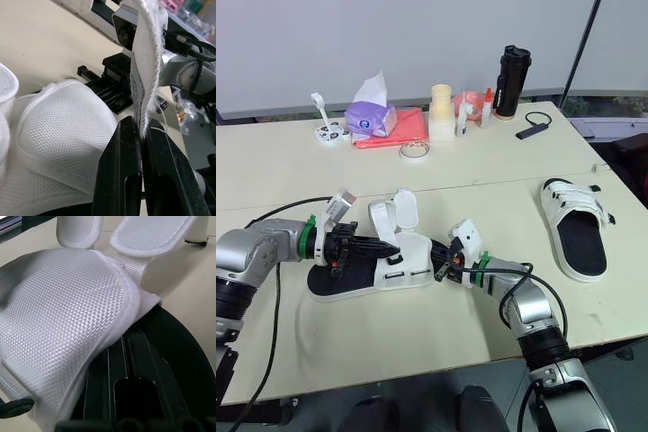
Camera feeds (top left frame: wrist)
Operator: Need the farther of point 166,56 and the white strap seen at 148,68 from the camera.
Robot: Point 166,56 is further away.
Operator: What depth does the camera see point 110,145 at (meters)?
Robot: Roughly 0.07 meters from the viewpoint.
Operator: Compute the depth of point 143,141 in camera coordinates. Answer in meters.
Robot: The camera is 0.07 meters from point 143,141.
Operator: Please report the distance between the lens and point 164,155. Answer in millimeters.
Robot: Point 164,155 sits about 61 millimeters away.
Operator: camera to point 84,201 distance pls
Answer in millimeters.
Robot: The camera is 85 millimeters from point 84,201.
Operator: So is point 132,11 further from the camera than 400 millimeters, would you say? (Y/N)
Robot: N
